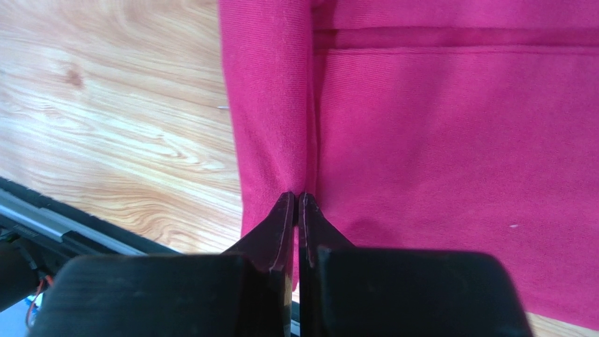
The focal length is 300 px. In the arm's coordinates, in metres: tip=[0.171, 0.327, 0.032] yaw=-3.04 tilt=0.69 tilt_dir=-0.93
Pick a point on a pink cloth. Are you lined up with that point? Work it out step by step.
Pink cloth: pixel (414, 104)
Spot straight below the gripper: (307, 189)
Offset right in the image ≈ 0.050 m
Offset up in the image ≈ 0.048 m
Image right, in the arm's axes = (cos(yaw), sin(yaw)) = (cos(-3.04), sin(-3.04)) = (-0.995, -0.101)
Image up, in the arm's axes = (-sin(yaw), cos(yaw)) = (0.101, -0.995)
Move = offset right × image right + offset up × image up = 0.050 × (-0.995, -0.101) + 0.048 × (0.101, -0.995) = (-0.045, -0.053) m
New position = tip + move = (0.171, 0.327) + (-0.045, -0.053) = (0.126, 0.274) m
Length of the move = √((-0.045)² + (-0.053)²) = 0.070 m
Lined up (within 0.02 m)? 0.070 ≥ 0.02, so no
